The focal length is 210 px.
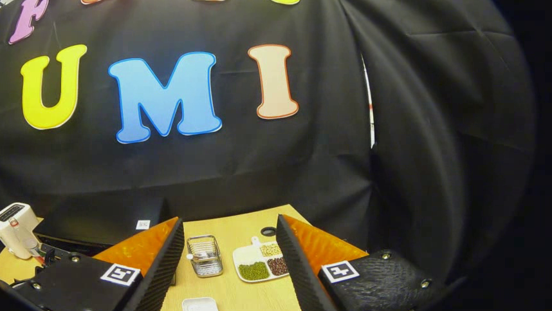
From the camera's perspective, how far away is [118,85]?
1.508 feet

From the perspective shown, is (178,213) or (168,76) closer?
(168,76)

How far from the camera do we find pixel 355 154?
844 mm

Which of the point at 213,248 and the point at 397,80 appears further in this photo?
the point at 397,80

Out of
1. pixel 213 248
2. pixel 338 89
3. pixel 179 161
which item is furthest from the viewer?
pixel 338 89

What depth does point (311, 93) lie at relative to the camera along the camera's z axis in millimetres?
787

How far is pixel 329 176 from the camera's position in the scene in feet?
2.786

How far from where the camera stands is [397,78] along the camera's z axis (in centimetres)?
65.8

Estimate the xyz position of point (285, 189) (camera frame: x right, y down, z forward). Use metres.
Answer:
(0.040, 0.152, 0.808)

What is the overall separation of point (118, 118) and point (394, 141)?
0.983 m

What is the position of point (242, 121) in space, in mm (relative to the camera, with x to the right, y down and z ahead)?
(-111, -131, 687)

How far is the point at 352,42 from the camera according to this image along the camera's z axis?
0.741 m

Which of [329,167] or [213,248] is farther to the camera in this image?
[329,167]

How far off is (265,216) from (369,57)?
82.7 cm

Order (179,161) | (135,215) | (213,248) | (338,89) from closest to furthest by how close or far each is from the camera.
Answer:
(135,215)
(213,248)
(179,161)
(338,89)

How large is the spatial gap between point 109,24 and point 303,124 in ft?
2.729

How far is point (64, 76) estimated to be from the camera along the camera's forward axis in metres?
0.338

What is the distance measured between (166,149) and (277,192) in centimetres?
44.9

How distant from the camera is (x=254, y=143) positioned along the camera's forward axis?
0.721 m

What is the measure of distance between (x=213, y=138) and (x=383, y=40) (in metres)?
0.830

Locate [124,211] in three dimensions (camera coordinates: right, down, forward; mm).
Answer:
(-356, 172, 389)

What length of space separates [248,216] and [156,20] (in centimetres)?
84.9

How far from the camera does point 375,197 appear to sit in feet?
2.780
